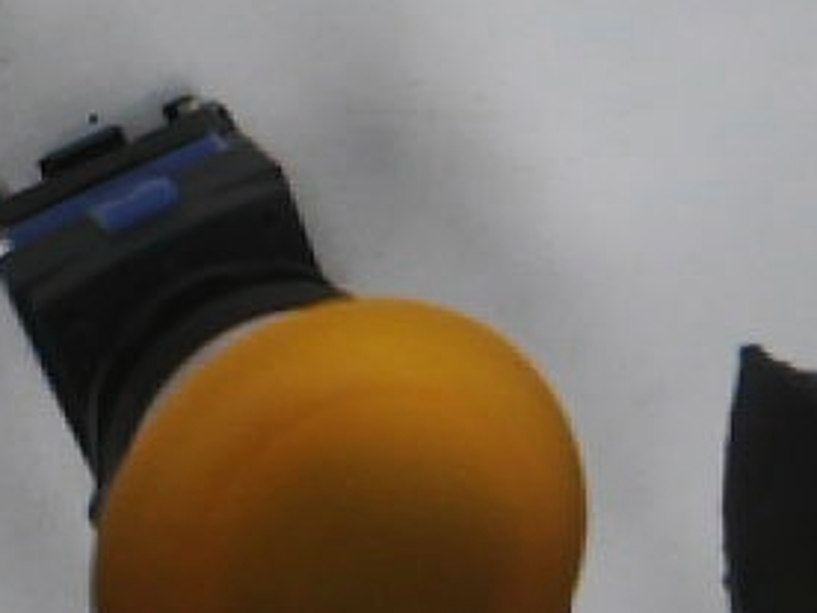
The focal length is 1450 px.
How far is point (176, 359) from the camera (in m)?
0.13
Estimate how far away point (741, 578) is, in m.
0.12
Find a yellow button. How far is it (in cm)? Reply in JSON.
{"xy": [347, 516], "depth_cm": 10.2}
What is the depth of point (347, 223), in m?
0.18
